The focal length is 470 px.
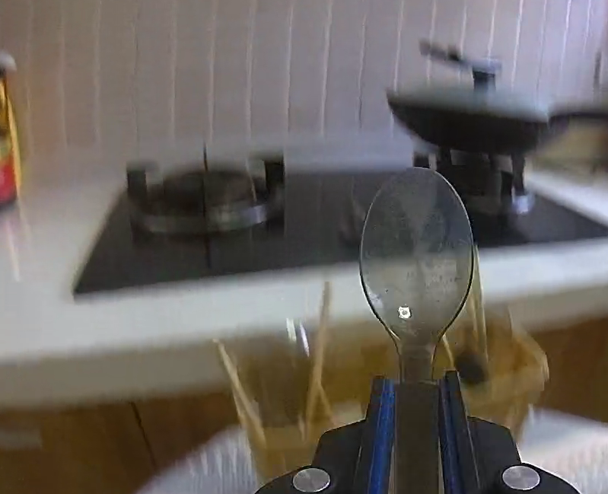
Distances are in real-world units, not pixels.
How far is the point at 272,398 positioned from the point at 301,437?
6.0cm

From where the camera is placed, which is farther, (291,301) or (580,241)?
(580,241)

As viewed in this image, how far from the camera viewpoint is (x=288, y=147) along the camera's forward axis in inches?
37.08

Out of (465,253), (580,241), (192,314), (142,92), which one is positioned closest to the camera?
(465,253)

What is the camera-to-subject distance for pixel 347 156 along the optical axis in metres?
0.975

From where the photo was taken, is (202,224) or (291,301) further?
(202,224)

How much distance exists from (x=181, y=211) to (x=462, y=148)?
1.330 feet

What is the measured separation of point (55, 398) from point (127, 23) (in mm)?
700

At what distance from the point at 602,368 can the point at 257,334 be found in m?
0.505

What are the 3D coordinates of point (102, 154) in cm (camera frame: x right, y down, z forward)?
(-40.9, -18.3, 86.0)

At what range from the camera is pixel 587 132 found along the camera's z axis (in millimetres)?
1068

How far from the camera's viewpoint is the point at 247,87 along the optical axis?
0.879 metres

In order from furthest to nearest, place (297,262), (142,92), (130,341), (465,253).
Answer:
(142,92) > (297,262) > (130,341) > (465,253)

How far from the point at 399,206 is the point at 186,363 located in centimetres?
28.5

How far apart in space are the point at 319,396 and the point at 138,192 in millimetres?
470

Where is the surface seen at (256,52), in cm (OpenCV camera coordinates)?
(-10.8, -37.5, 85.6)

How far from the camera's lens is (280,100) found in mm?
902

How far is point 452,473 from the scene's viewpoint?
3.06 inches

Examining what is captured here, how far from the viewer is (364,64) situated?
2.973ft

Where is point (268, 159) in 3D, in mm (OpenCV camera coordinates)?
(-54, -125, 665)

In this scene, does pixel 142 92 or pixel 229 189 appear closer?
pixel 229 189

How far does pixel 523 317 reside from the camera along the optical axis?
43.9 cm

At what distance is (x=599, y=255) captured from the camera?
1.669 feet
